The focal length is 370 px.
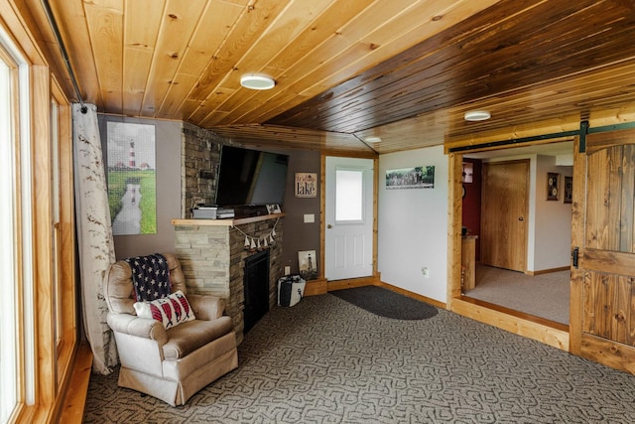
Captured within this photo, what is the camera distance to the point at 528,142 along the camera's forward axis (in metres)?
3.71

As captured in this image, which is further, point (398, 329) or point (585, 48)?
point (398, 329)

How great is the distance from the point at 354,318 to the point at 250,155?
2221mm

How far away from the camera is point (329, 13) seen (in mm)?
1431

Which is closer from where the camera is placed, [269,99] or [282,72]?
[282,72]

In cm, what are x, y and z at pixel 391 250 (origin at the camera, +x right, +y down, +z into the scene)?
(114, 60, 567)

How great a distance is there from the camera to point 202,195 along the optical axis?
3.81m

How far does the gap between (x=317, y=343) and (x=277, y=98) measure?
234 cm

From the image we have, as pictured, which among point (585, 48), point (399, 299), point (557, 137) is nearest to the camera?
point (585, 48)

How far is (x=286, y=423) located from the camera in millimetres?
2357

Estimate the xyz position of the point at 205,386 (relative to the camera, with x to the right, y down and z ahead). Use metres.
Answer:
(-0.84, 1.31, 2.75)

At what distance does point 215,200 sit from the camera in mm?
3600

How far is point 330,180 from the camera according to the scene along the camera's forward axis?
18.2ft

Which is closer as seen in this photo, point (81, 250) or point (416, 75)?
point (416, 75)

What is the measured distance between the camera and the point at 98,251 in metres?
2.96

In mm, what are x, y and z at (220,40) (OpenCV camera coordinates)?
(-442, -785, 1683)

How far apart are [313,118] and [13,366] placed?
2.66m

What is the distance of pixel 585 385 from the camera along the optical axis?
9.25 ft

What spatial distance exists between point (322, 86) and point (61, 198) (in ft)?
7.06

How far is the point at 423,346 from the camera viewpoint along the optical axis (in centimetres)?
355

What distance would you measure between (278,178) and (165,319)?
2.33 metres

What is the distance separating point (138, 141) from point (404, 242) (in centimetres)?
375

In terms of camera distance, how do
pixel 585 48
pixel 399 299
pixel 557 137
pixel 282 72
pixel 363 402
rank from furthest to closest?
pixel 399 299 > pixel 557 137 > pixel 363 402 > pixel 282 72 > pixel 585 48
